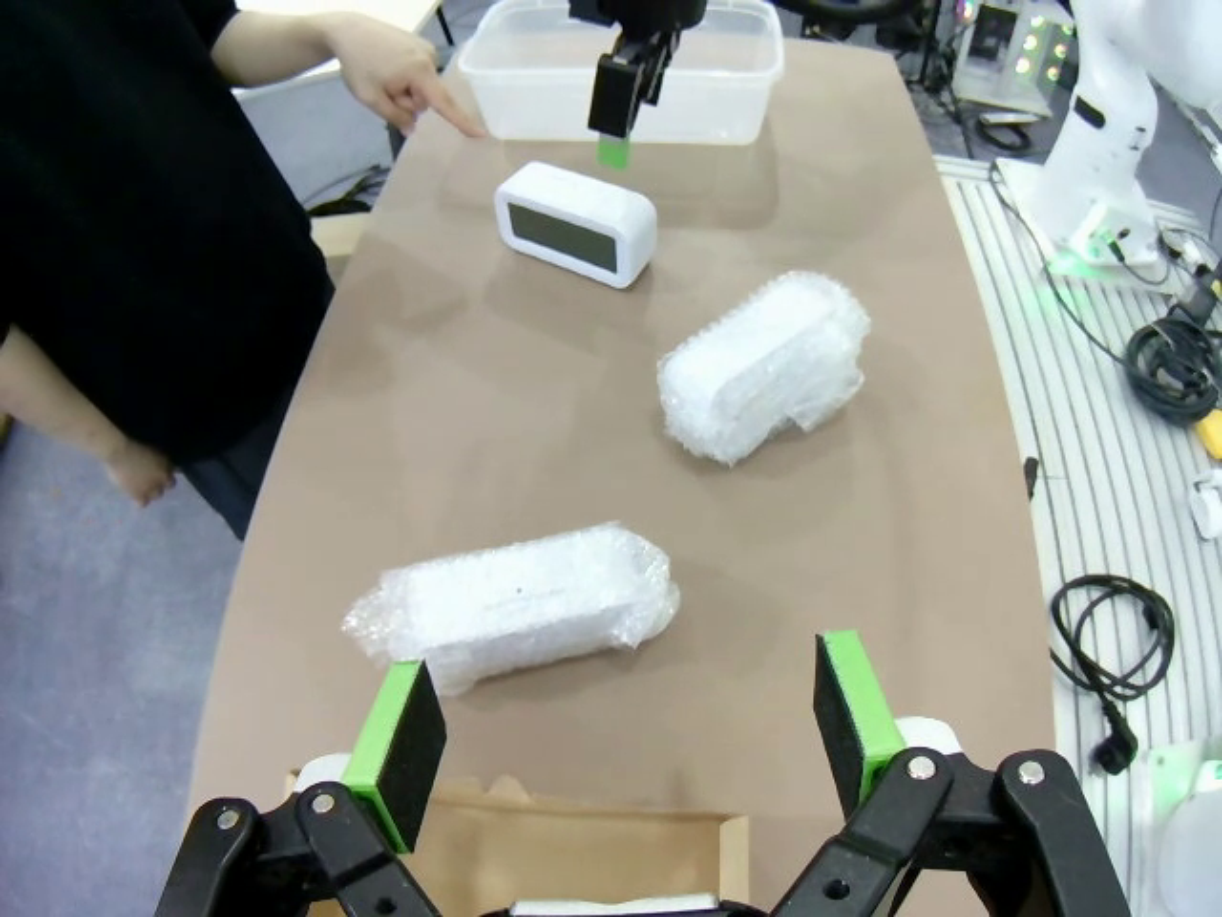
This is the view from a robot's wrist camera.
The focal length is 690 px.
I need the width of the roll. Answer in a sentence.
To grasp the roll, the gripper must open about 7.2 cm.
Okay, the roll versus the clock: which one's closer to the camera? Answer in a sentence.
Between the roll and the clock, the one closer to the camera is the roll.
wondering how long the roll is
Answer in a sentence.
The overall length of the roll works out to 17.5 cm.
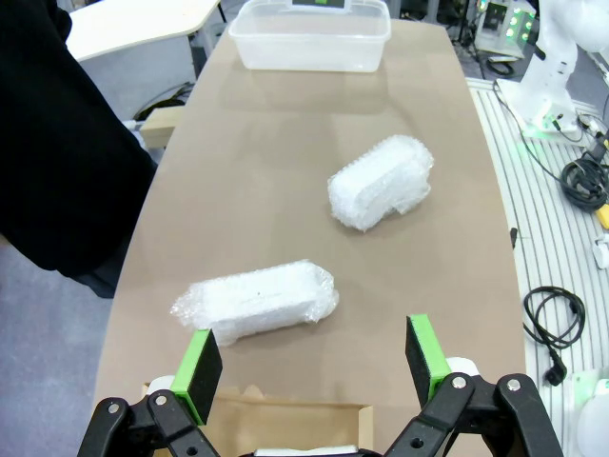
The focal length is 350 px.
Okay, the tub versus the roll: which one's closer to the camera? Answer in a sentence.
Between the tub and the roll, the one closer to the camera is the roll.
